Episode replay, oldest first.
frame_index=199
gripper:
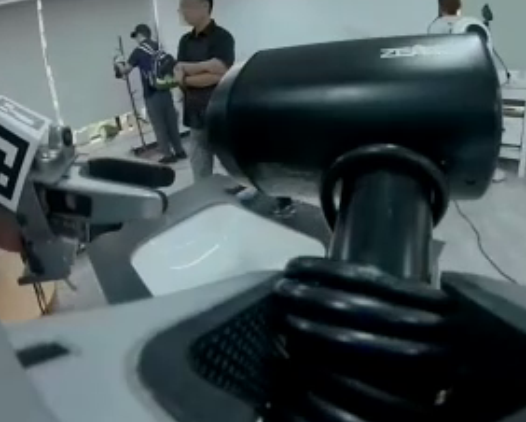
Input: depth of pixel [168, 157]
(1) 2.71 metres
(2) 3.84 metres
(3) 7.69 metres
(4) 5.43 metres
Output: 2
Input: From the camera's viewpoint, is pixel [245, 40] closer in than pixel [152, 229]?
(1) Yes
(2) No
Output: 2
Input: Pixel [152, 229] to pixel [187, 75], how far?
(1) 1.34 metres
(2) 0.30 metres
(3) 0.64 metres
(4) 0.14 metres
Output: 1
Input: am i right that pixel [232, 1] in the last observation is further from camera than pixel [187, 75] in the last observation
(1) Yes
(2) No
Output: 1
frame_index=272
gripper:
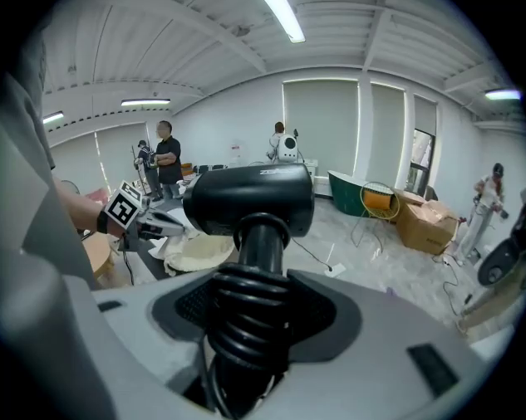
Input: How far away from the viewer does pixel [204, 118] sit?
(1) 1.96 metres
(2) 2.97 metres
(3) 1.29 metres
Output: 2
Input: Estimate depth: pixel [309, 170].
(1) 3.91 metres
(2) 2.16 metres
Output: 2
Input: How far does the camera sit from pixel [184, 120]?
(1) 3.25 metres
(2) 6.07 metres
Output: 1
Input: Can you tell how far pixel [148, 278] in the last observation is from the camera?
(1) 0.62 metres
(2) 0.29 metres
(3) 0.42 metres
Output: 2
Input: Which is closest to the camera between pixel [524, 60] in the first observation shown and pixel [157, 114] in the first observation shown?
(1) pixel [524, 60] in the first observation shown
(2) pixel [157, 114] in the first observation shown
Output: 1
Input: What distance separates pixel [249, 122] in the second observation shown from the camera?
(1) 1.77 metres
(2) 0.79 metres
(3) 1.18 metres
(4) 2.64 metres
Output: 4
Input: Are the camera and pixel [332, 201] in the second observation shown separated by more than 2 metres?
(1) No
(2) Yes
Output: 2
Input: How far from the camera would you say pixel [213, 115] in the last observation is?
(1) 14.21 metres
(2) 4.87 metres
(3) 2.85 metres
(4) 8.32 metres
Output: 3
